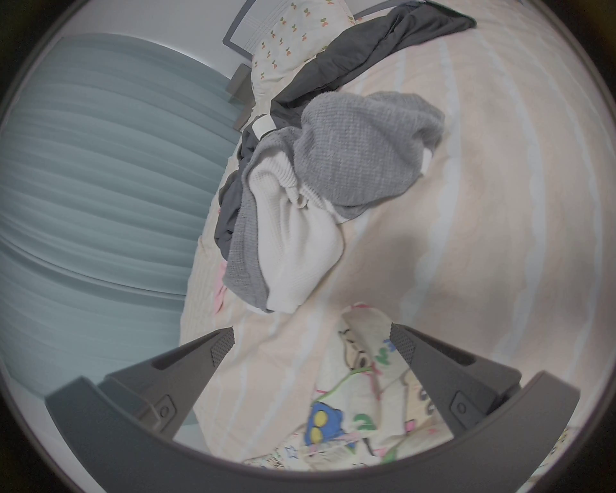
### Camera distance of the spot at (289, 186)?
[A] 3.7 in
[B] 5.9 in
[B]

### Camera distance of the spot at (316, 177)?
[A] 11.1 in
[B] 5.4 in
[B]

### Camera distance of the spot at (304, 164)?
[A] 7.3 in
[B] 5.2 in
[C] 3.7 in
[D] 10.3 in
[B]

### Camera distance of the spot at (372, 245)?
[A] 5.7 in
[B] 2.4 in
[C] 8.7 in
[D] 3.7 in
[A]

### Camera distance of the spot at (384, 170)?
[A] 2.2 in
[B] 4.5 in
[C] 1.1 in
[B]

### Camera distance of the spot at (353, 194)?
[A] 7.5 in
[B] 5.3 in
[B]

